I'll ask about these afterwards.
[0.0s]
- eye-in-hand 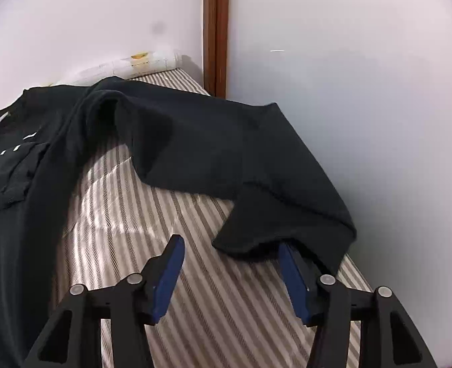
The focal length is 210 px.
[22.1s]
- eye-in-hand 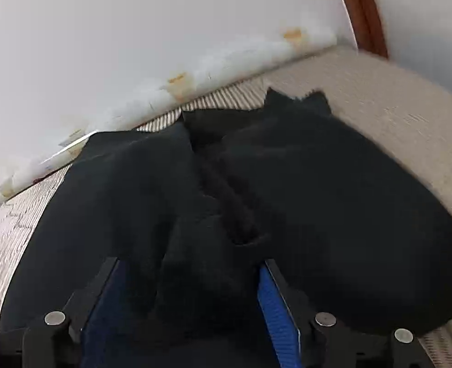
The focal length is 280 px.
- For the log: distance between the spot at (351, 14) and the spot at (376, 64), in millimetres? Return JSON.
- {"answer_mm": 182}
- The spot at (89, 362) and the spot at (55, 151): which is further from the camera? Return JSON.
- {"answer": "spot at (55, 151)"}
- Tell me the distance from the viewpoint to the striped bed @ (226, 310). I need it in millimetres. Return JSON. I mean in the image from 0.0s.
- {"answer_mm": 107}
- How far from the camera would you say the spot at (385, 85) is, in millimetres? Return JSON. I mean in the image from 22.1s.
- {"answer_mm": 310}
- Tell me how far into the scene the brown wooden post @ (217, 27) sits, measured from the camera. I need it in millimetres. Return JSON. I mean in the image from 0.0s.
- {"answer_mm": 359}
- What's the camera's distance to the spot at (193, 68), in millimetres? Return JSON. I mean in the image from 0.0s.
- {"answer_mm": 460}
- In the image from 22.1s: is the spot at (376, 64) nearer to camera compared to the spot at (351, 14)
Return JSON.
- {"answer": true}
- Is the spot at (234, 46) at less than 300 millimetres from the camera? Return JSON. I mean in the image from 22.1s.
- {"answer": false}
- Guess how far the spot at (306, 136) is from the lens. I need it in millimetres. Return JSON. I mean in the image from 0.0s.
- {"answer_mm": 313}
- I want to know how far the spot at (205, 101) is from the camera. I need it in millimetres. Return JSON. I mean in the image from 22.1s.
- {"answer_mm": 481}
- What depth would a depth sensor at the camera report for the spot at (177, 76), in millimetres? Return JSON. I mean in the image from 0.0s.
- {"answer_mm": 389}
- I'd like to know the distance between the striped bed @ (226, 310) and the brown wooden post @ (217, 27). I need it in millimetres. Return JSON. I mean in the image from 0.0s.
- {"answer_mm": 497}
